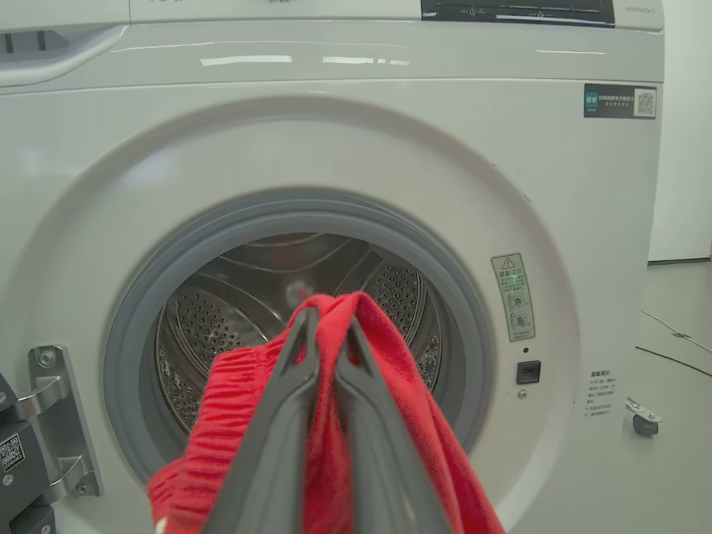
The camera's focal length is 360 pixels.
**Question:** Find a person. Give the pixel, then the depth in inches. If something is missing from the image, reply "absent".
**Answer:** absent

**Question:** Point to the grey gasket, then give the depth in inches. If something is missing from the image, reply "absent".
**Answer:** [124, 349], 10 in

**Question:** How far does the point at [334, 58] lie from the point of view of this shot? (in inches) No need to be exact.
**Answer:** 10 in

**Question:** Guess how far the point at [170, 148] is from the lens. (in inches) No need to be exact.
**Answer:** 10 in

